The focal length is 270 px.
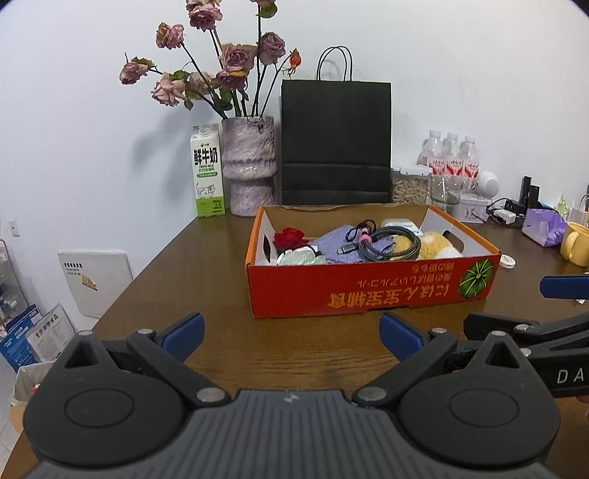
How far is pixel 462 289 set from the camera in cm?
30.3

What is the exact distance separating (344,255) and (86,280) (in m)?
1.075

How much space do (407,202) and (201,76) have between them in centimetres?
58.8

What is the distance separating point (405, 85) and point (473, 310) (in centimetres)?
60.6

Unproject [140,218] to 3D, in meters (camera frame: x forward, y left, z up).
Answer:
(0.799, 0.496, 0.091)

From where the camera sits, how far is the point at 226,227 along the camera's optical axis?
598mm

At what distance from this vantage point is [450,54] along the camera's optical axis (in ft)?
1.785

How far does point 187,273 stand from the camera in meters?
0.411

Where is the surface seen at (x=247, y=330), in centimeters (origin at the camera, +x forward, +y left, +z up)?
(29.2, 4.9, -9.3)

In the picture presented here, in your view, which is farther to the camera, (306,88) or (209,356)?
(306,88)

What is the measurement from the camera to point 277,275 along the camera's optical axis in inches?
11.05

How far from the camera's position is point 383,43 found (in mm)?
558

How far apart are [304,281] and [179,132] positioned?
0.637m

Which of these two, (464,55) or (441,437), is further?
(464,55)

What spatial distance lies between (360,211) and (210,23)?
18.36 inches

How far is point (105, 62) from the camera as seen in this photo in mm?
584

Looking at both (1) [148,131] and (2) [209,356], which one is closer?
(2) [209,356]

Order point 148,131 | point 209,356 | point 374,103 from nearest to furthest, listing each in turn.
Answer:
point 209,356 < point 374,103 < point 148,131

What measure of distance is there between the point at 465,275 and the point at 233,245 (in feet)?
1.296

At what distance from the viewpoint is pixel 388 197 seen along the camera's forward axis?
62.6cm

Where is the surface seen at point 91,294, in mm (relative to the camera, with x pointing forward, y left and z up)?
(932, 859, -205)

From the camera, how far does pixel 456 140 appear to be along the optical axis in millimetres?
631

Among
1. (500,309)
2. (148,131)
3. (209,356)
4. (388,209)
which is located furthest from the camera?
(148,131)
